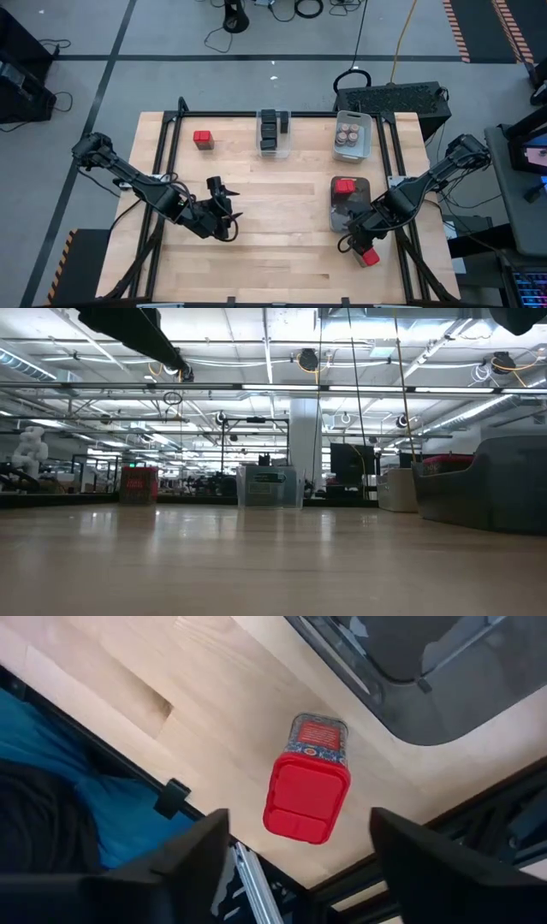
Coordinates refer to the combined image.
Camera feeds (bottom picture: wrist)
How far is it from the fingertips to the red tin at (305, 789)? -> around 6.3 centimeters
